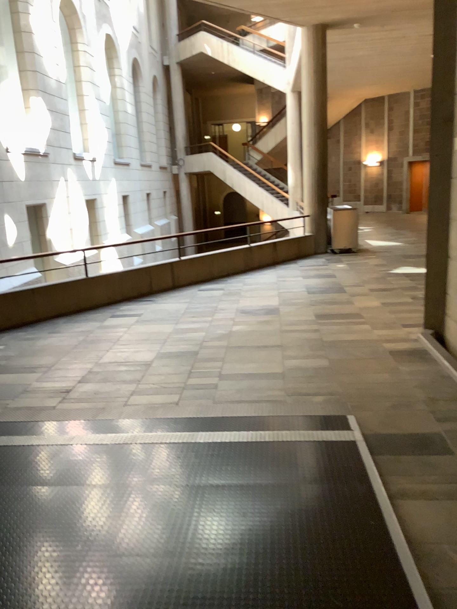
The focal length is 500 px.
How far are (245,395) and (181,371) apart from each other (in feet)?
3.02

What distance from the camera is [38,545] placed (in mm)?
2422

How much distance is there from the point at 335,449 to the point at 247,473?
617 millimetres

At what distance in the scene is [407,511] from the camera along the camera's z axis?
8.79 ft

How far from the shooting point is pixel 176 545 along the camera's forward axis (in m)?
2.38

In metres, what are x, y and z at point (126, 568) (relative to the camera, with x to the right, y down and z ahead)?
(-0.45, 1.20, 2.23)

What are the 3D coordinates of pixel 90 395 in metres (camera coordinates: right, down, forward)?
(-1.20, 0.85, 4.42)

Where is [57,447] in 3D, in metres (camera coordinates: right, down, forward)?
(-1.19, 1.04, 3.51)

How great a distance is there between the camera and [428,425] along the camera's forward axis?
11.7 ft

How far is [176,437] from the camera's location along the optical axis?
3535 millimetres

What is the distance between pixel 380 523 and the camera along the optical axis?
8.08 ft

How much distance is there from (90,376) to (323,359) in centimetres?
228

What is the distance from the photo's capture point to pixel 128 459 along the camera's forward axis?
3.27m

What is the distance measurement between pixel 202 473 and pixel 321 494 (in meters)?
0.73

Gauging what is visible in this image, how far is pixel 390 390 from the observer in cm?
414

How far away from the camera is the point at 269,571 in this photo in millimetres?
2176

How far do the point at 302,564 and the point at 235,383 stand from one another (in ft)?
7.74
